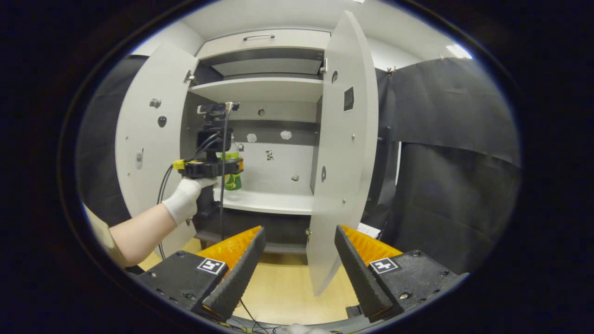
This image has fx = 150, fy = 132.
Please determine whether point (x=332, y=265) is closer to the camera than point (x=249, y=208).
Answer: Yes
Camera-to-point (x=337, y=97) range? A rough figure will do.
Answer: ~24 cm
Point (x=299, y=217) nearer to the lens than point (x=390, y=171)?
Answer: Yes
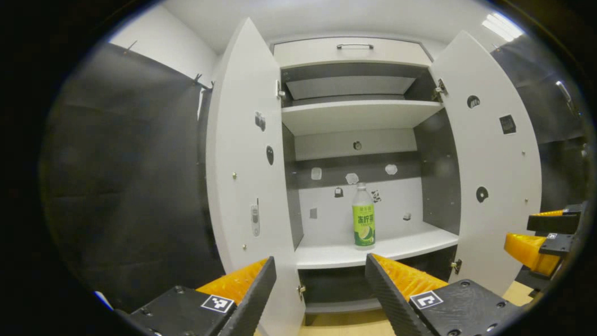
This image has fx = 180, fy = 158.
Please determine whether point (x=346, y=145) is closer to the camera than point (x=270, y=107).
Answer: No
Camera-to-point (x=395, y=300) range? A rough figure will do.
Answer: ~6 cm
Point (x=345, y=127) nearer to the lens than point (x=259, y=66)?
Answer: No
